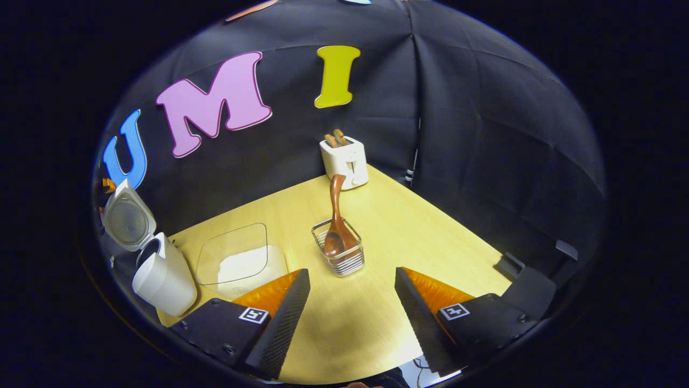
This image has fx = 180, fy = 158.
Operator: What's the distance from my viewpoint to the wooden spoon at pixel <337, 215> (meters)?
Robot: 0.333 m
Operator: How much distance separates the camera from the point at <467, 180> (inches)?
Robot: 21.6 in
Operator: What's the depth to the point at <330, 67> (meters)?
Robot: 0.427 m
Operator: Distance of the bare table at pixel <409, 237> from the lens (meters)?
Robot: 0.392 m
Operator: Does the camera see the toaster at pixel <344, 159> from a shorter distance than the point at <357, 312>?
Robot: nope
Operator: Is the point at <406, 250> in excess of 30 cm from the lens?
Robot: yep
